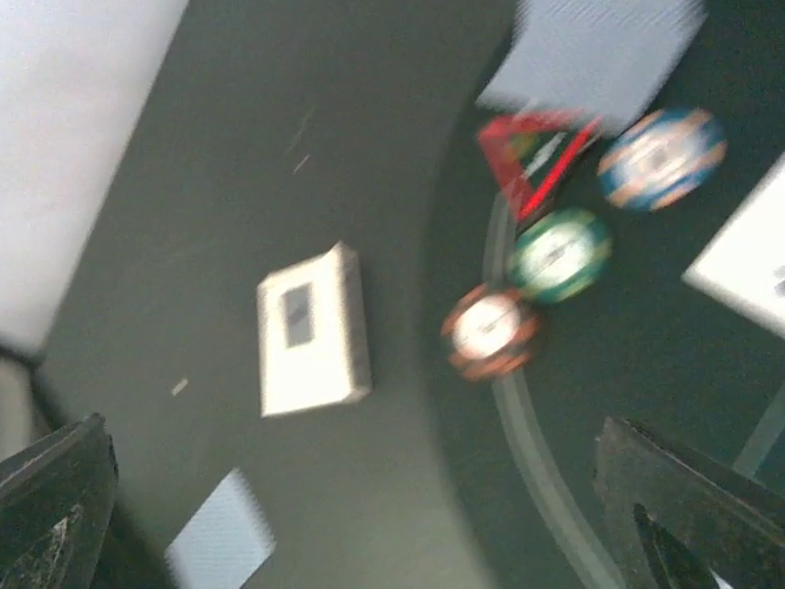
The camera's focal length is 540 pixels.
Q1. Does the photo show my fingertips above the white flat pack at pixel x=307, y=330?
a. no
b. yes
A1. a.

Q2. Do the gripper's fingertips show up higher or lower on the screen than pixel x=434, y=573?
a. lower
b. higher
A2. b.

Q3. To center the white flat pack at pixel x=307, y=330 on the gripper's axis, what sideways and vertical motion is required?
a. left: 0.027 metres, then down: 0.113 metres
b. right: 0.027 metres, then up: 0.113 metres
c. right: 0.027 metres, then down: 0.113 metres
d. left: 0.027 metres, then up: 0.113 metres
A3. a.

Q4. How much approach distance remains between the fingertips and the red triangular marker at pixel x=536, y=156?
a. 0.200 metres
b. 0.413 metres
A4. a.

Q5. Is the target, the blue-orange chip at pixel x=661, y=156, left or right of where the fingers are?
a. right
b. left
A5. a.

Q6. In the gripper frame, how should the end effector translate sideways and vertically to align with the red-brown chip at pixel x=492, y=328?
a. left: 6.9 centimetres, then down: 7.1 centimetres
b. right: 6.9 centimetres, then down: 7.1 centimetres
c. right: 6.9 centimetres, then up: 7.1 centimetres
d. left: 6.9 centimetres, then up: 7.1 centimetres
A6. b.

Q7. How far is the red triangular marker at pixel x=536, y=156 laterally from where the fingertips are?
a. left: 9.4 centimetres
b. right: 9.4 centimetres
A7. b.

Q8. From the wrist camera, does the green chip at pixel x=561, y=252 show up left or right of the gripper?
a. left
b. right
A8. b.

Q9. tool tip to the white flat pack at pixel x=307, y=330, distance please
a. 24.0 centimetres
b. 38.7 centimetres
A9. a.

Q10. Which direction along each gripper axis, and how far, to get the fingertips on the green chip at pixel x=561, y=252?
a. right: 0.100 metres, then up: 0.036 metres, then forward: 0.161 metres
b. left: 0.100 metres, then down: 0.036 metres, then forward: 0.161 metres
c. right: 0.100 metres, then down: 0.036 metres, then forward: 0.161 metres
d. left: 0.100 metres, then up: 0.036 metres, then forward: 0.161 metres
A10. c.

